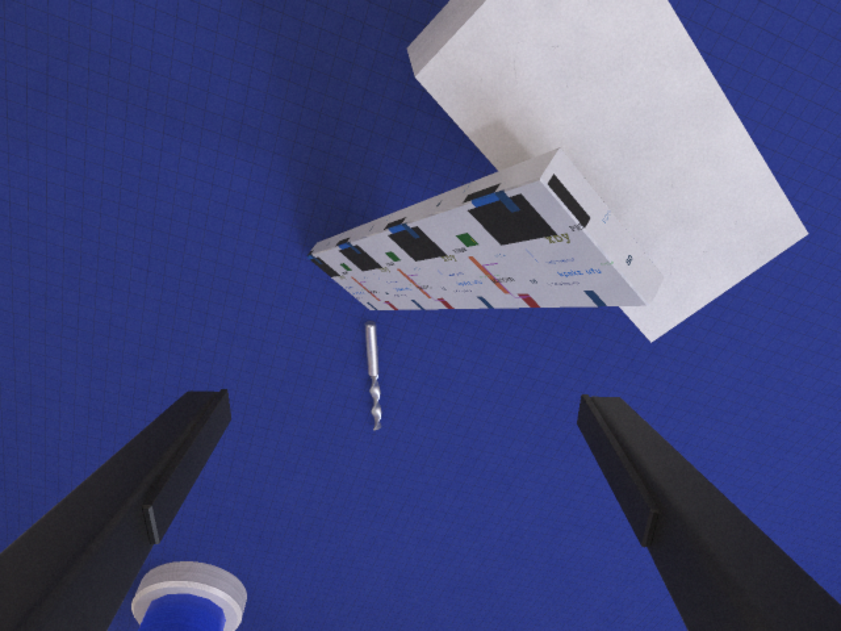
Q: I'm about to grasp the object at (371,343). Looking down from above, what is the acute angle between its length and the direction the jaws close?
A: About 88°
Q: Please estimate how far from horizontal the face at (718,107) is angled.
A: About 0°
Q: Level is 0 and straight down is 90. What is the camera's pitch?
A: About 60°
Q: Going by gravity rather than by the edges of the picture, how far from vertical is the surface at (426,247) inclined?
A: About 39°
